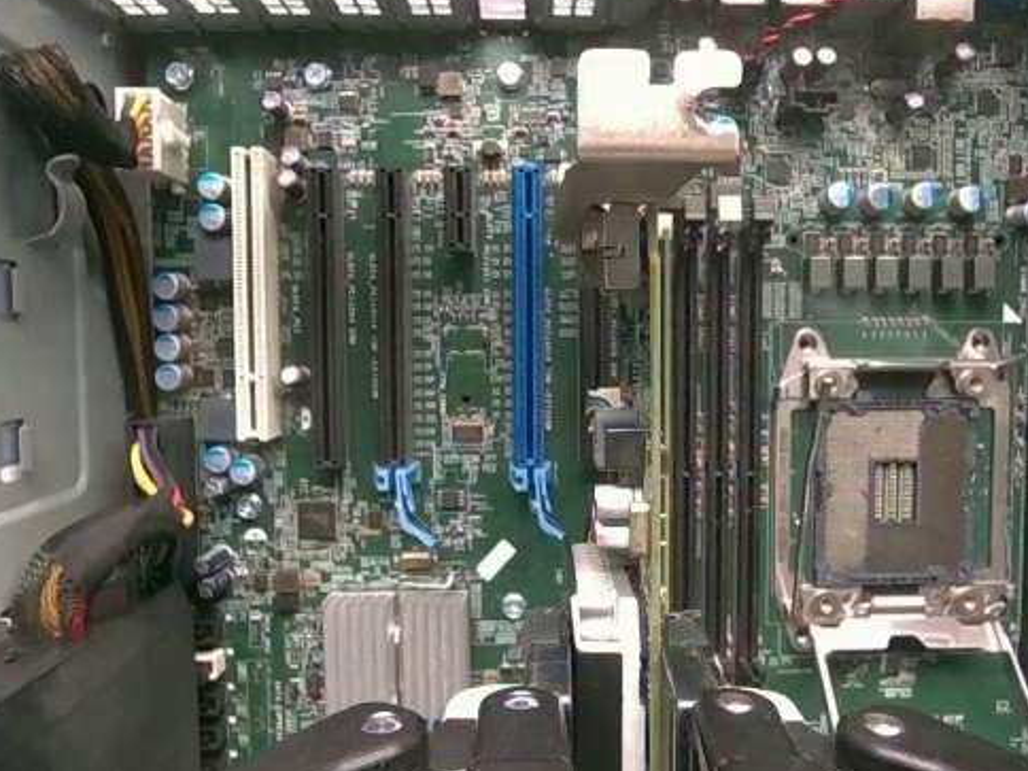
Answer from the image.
[request] Is the pixel column number of the square processor socket lower than that of the image's centre column?
[reply] No
[request] Would the square processor socket appear on the left or right if this photo were shown unmirrored?
[reply] Right
